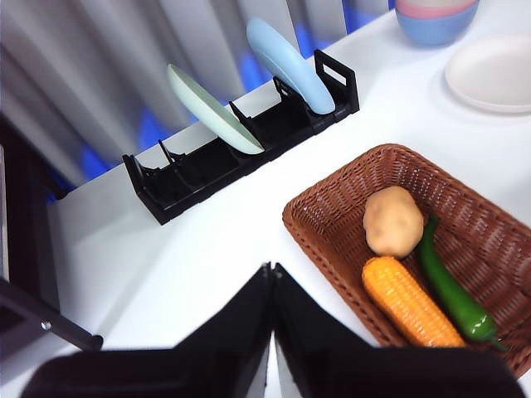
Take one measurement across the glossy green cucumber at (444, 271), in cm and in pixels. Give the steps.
Real size ≈ 13.7 cm
Edge pixels: (423, 232), (483, 342)
Apparent size = √((483 - 423)² + (342 - 232)²) = 125 px
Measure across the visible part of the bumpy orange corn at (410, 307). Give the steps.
Real size ≈ 4.4 cm
Edge pixels: (394, 322), (426, 294)
Apparent size = √((426 - 394)² + (322 - 294)²) = 43 px
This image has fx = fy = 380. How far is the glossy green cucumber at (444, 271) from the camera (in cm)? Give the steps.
Depth = focal length · real size / apparent size = 380 · 13.7 / 125 = 41.6 cm
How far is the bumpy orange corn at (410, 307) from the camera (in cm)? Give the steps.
Depth = focal length · real size / apparent size = 380 · 4.4 / 43 = 38.9 cm
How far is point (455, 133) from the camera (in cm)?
58.6
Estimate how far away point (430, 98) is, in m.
0.657
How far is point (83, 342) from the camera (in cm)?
49.2
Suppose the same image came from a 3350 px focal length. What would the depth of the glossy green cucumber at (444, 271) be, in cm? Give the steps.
Depth = focal length · real size / apparent size = 3350 · 13.7 / 125 = 367.2 cm
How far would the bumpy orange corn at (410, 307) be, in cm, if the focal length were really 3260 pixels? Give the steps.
Depth = focal length · real size / apparent size = 3260 · 4.4 / 43 = 333.6 cm
